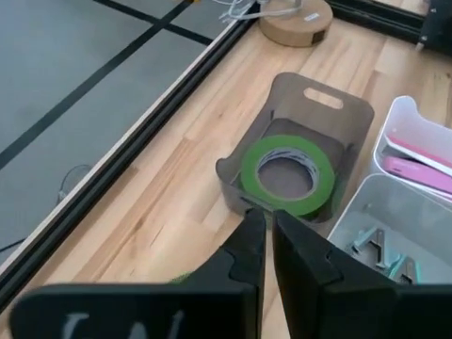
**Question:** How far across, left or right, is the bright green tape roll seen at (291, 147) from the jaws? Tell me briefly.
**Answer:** 5.5 cm right, more or less.

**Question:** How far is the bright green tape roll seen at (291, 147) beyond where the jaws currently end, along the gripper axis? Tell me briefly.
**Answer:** Something like 30.4 cm.

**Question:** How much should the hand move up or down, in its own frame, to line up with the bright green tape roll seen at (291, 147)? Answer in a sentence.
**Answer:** Shift 5.3 cm down.

